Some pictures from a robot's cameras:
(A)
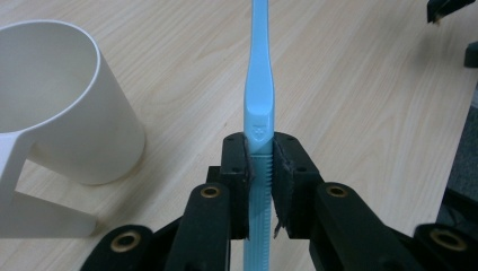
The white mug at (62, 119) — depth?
11.5cm

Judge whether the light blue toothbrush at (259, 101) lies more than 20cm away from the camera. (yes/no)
no

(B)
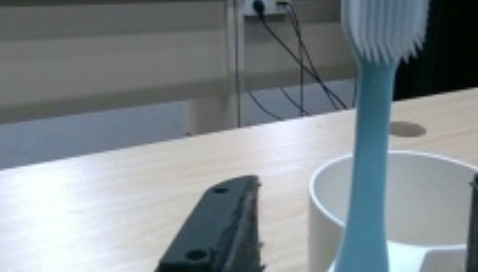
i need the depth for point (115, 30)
151.7cm

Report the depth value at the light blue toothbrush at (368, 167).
8.7cm

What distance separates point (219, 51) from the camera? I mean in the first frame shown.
26.9cm

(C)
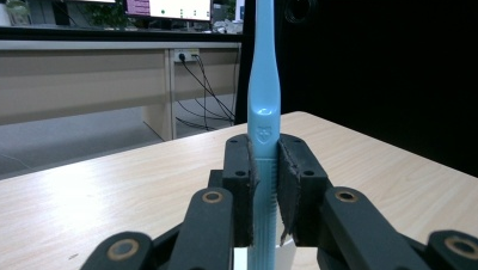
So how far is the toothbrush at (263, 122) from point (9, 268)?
30.8cm

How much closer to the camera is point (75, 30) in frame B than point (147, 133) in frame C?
61.0cm

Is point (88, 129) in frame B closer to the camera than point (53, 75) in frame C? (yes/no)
no

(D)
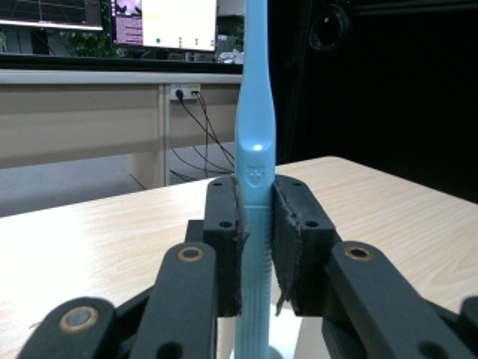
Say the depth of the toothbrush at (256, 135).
9.4cm

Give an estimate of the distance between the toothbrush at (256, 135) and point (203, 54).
204.7cm

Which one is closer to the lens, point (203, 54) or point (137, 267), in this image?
point (137, 267)

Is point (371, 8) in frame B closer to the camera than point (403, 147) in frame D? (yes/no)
yes

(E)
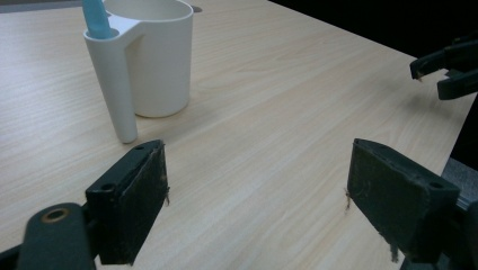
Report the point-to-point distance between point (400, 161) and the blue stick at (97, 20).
16.7cm

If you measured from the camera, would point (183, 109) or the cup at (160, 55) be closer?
the cup at (160, 55)

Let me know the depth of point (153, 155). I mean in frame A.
21.1cm

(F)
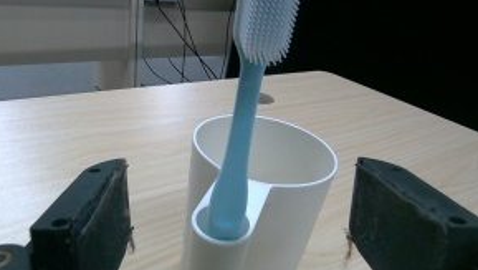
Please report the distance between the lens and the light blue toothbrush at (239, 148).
10.4cm

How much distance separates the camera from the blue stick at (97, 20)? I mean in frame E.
14.2cm

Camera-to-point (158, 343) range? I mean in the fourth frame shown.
4.7cm

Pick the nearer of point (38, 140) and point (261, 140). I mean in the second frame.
point (261, 140)

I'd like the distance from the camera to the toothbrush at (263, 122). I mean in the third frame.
9.1cm

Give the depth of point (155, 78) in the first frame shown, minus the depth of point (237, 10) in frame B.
-140.2cm

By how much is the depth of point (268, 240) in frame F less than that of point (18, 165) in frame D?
114.3cm

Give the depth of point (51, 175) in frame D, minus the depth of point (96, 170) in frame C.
134.5cm

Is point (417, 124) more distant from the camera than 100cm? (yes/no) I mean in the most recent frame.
no

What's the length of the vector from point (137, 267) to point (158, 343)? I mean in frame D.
28.9cm

